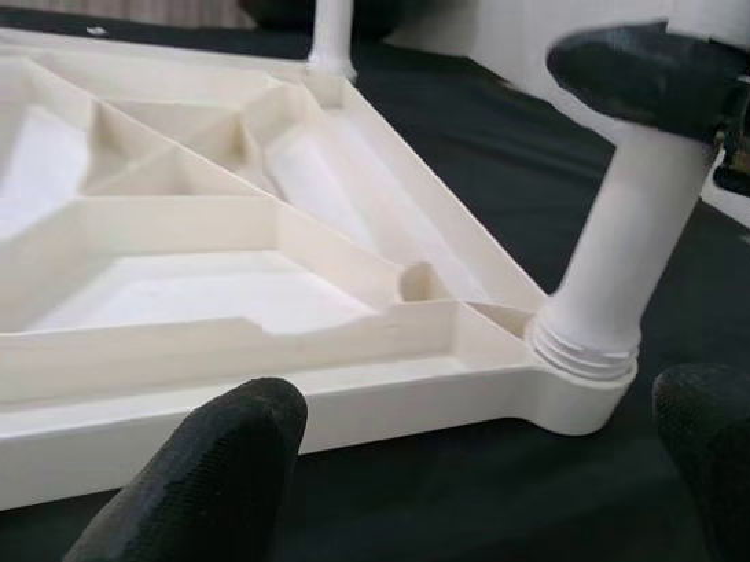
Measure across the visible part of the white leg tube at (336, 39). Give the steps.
Physical size ≈ 3.7 cm
Edges: (313, 39), (350, 39)
Size in pixels = 350 - 313 = 37 px
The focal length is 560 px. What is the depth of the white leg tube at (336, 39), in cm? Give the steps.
Distance = focal length · physical size / size in pixels = 560 · 3.7 / 37 = 56.0 cm
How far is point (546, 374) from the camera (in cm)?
25.8
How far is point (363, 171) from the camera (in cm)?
42.2
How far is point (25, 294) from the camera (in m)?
0.251
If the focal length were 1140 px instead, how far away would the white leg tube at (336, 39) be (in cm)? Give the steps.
Distance = focal length · physical size / size in pixels = 1140 · 3.7 / 37 = 114.0 cm
